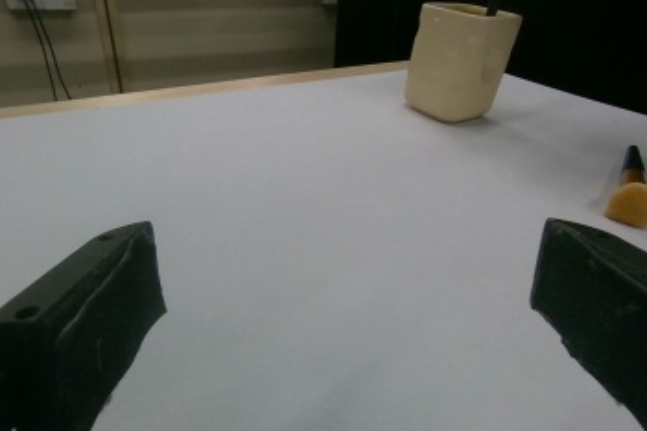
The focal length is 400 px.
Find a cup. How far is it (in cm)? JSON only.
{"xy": [458, 61], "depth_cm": 39.6}
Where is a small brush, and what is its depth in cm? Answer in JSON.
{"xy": [633, 192], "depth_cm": 29.2}
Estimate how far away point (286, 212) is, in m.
0.271
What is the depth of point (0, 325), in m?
0.056
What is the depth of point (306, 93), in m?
0.478
